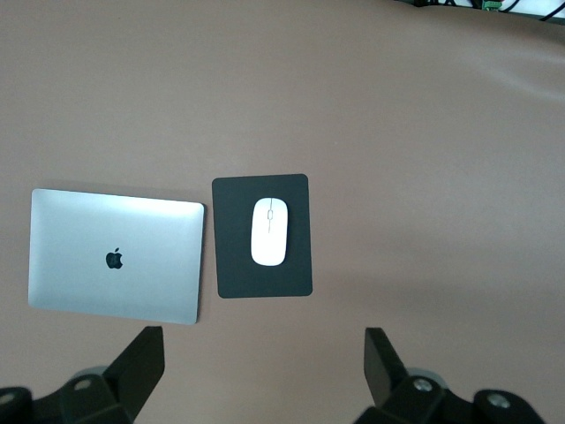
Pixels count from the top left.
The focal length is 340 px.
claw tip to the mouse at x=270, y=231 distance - 402 mm
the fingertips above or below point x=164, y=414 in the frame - above
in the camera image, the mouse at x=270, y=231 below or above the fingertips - above
